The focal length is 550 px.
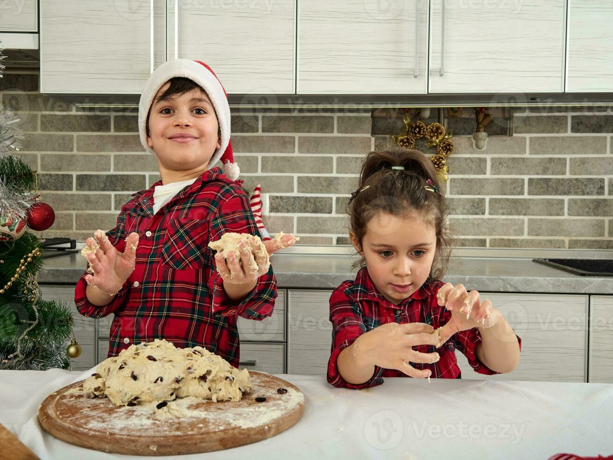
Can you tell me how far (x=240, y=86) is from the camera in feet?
6.32

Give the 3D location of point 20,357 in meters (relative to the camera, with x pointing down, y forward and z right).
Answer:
(0.33, 1.40, -0.73)

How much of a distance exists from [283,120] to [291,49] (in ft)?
1.21

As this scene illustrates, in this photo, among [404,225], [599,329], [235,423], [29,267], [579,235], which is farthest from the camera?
[579,235]

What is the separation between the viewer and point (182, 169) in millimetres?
1118

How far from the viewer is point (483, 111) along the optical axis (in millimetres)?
2153

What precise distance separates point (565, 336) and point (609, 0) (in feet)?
3.69

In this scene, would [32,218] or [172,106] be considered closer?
[172,106]

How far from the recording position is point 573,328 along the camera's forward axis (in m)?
1.67

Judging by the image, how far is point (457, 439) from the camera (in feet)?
2.22

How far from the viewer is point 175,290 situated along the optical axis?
1061 mm

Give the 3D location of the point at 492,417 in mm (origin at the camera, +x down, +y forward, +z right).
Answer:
(249, 744, 247)

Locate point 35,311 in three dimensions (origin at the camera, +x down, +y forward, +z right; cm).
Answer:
(21, 142, -70)

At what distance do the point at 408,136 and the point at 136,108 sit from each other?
3.56 ft

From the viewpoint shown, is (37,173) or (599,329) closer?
(599,329)

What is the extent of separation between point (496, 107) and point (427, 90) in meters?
0.42

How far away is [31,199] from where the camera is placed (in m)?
1.37

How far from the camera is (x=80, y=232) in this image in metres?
2.26

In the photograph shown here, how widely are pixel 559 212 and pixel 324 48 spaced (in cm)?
112

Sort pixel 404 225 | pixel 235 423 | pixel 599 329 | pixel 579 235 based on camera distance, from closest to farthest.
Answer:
pixel 235 423 → pixel 404 225 → pixel 599 329 → pixel 579 235

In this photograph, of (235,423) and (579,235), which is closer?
(235,423)

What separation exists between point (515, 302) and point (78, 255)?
61.0 inches

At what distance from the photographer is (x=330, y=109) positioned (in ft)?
7.25
